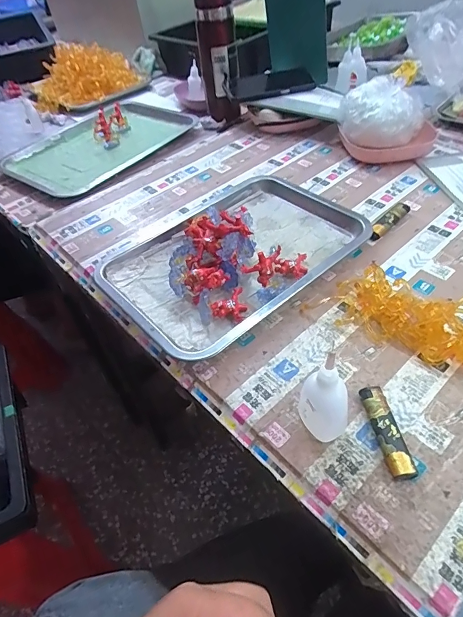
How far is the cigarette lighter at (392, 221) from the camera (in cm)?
52.2
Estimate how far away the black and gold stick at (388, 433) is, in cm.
33.4
